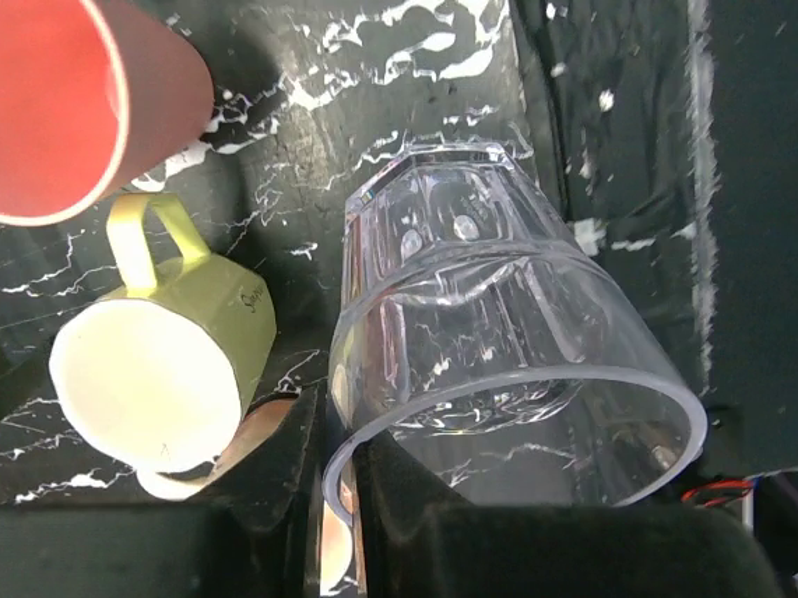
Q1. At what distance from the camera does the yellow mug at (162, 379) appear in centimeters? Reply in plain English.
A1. From the lens, the yellow mug at (162, 379) is about 23.1 centimeters away.

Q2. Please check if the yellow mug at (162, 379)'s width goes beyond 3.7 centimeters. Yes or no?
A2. Yes

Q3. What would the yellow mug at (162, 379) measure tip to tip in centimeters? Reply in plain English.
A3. The object referred to as the yellow mug at (162, 379) is roughly 11.1 centimeters long.

